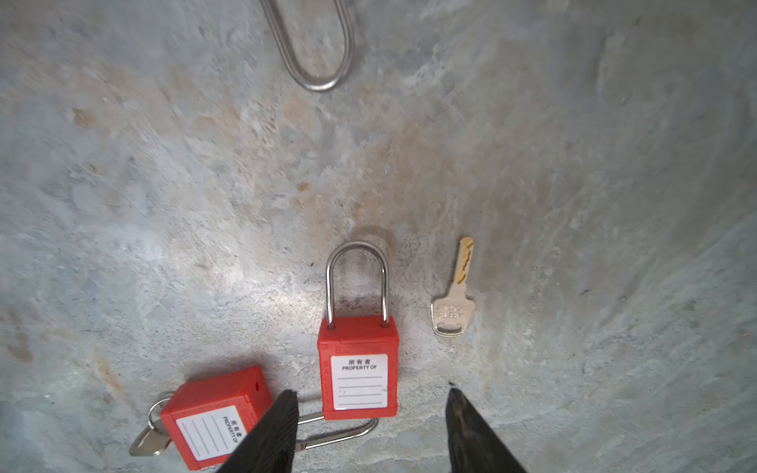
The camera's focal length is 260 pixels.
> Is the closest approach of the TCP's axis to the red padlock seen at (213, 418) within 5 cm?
no
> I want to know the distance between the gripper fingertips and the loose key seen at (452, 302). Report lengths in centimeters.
7.4 cm
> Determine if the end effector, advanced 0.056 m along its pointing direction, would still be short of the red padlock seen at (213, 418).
no
